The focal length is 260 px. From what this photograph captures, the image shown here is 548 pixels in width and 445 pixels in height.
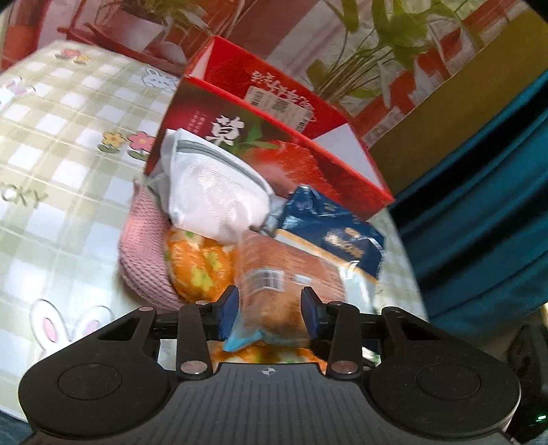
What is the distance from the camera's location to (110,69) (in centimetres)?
30.8

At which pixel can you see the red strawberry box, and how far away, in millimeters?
[274,161], 260 millimeters

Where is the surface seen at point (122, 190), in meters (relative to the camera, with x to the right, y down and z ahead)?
(-0.153, -0.042, 0.230)

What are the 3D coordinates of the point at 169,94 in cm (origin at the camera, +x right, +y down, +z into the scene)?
(-17.2, -23.2, 36.7)

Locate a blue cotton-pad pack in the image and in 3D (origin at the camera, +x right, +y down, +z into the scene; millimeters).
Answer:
(336, 236), at (65, 5, 249)

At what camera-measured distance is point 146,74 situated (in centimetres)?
36.2

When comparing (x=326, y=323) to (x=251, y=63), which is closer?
(x=326, y=323)

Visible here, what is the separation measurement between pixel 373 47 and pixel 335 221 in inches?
19.86

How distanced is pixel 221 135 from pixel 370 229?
0.187m

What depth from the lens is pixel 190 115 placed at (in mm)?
208

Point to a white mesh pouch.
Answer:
(212, 199)

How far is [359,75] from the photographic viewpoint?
51.7 centimetres

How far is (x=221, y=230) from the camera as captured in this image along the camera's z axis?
0.672ft

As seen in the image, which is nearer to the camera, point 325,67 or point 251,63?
point 251,63

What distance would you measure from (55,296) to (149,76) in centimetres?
40.2

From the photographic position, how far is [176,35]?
0.428m

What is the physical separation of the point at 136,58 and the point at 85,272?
22.14 inches

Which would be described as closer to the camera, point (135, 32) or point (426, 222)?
point (135, 32)

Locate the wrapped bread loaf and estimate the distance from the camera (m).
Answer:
[281,284], 0.157 m

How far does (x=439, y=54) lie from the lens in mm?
429

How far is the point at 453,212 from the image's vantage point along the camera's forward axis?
577 mm
